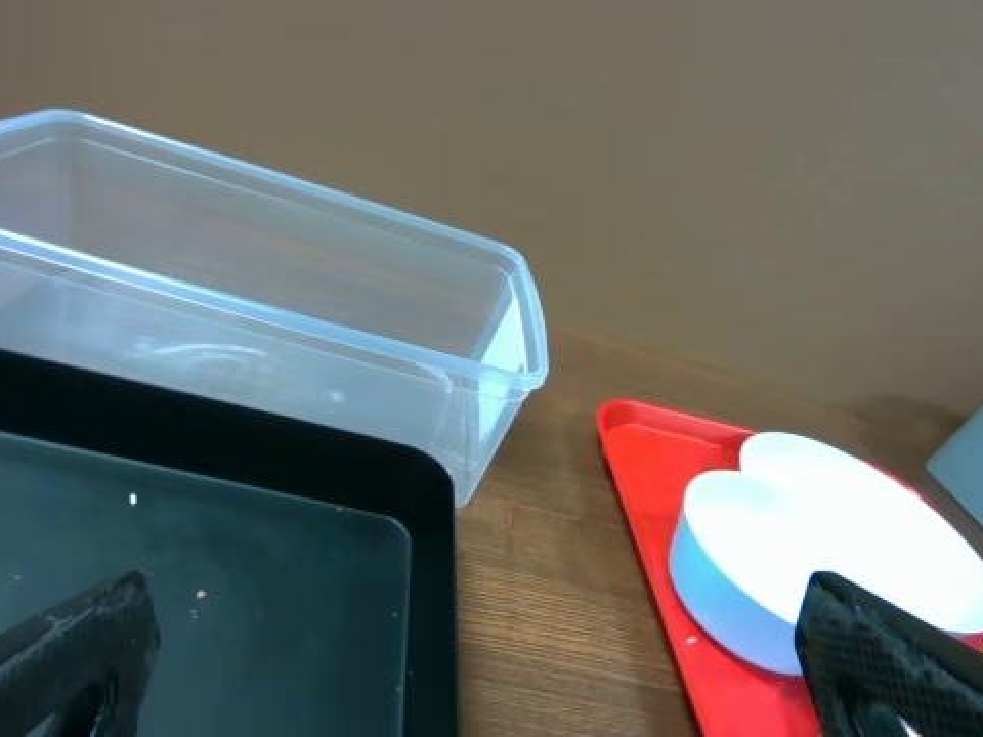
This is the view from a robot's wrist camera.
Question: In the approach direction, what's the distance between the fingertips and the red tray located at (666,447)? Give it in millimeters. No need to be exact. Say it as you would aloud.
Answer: three hundred forty-nine millimetres

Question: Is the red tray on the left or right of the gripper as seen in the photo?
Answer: right

